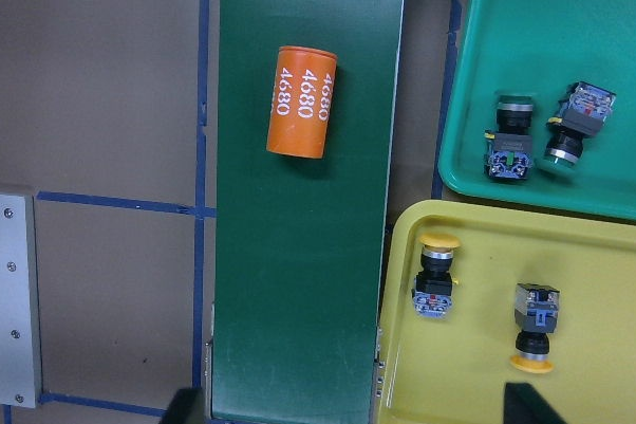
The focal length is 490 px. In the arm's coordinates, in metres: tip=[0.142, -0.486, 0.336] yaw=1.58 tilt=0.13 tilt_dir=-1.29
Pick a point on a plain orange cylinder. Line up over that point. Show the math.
Plain orange cylinder: pixel (304, 71)
Spot straight below the gripper: (369, 247)
Gap right in the image: about -0.048 m
Gap up in the image: about 0.143 m
Image right, in the arm's axes = (cos(yaw), sin(yaw)) = (cos(1.58), sin(1.58)) = (-0.009, 1.000)
Image up, in the arm's axes = (-sin(yaw), cos(yaw)) = (-1.000, -0.009)
Move = gap right * image right + gap up * image up = -0.048 * (-0.009, 1.000) + 0.143 * (-1.000, -0.009) = (-0.143, -0.049) m
New position = tip + move = (0.142, -0.486) + (-0.143, -0.049) = (-0.001, -0.535) m
Distance to move = sqrt((-0.143)^2 + (-0.049)^2) = 0.151 m
Lined up before moving (within 0.02 m)? 0.151 >= 0.02, so no
